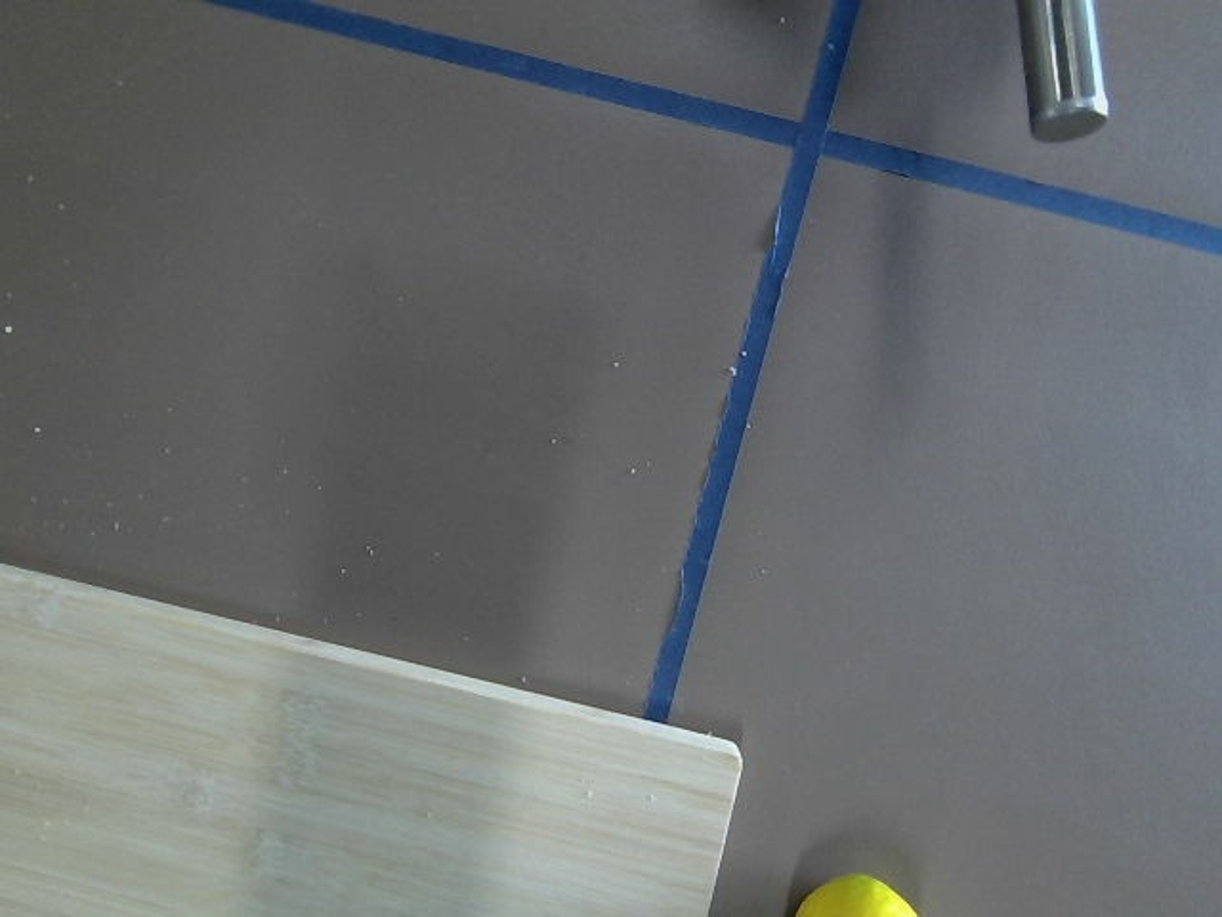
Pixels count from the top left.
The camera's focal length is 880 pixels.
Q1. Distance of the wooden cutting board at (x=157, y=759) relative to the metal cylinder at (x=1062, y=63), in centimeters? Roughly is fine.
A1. Roughly 39 cm.

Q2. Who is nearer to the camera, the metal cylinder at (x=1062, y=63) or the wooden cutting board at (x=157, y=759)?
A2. The metal cylinder.

